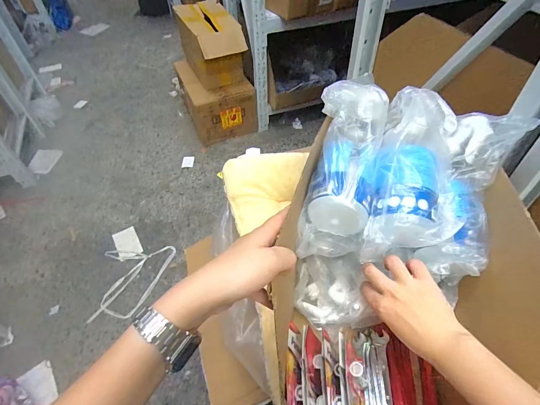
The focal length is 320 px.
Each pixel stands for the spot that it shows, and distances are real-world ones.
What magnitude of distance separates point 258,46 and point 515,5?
0.987m

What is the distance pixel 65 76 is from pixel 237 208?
6.973 feet

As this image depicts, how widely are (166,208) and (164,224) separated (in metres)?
0.076

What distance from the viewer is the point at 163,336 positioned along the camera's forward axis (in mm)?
224

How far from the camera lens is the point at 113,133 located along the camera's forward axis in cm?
156.1

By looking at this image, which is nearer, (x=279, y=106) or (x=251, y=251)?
(x=251, y=251)

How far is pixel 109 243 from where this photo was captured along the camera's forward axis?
1.102m

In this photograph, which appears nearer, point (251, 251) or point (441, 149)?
point (251, 251)

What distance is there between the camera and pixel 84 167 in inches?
55.23

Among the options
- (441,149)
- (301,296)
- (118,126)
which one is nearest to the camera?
(441,149)

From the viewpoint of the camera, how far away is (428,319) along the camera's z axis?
336mm

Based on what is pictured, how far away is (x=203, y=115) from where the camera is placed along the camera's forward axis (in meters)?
1.380

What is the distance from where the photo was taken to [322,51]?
1.398m

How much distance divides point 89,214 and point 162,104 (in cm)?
75.1

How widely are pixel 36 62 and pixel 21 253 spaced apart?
5.758ft

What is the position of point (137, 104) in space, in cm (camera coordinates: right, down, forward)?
(-70.5, -51.8, 167.8)

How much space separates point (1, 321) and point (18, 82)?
4.264 feet

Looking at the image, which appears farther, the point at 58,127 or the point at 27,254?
the point at 58,127

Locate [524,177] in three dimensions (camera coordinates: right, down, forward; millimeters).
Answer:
(336, -33, 418)

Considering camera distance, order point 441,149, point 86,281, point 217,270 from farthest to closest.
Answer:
1. point 86,281
2. point 441,149
3. point 217,270

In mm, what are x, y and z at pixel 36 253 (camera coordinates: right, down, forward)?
(-799, 174, 1081)

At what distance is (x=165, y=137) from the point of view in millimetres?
1507

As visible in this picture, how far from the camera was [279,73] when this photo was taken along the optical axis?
144.7 cm
